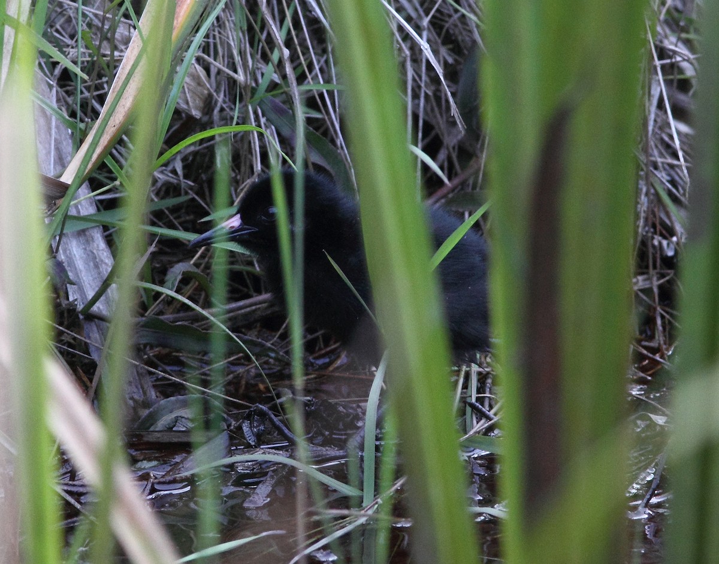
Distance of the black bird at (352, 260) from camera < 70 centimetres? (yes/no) yes
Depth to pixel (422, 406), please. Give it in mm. I'd say 178 millimetres.
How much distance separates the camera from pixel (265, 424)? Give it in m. It's about 0.318 metres away.
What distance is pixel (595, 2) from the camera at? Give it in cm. I'd estimate 17.2 centimetres.
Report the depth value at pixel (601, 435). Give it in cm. Somewhere near 17.6 centimetres.
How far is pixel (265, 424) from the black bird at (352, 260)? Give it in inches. Just about 2.1 inches.
